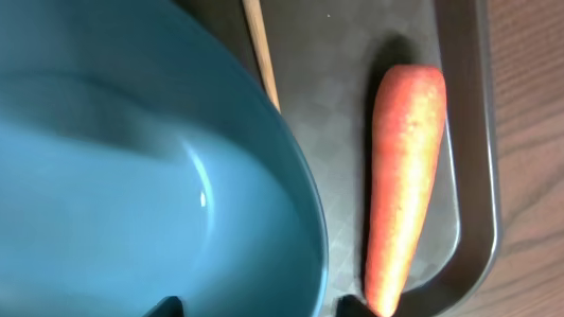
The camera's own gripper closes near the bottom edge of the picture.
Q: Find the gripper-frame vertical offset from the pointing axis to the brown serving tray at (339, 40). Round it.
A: 7 centimeters up.
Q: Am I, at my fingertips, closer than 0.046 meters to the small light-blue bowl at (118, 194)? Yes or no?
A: No.
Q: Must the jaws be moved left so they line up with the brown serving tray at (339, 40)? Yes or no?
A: No.
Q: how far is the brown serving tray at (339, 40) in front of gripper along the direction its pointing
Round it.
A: 10 centimeters.
